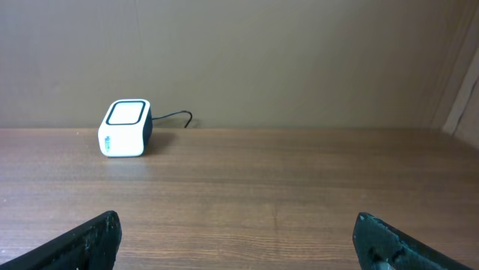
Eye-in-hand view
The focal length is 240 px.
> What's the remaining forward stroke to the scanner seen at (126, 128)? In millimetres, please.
370 mm.
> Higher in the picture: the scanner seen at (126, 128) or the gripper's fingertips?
The scanner seen at (126, 128).
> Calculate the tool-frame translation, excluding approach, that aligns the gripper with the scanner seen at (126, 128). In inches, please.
Left by 8.8 in, down by 4.7 in.
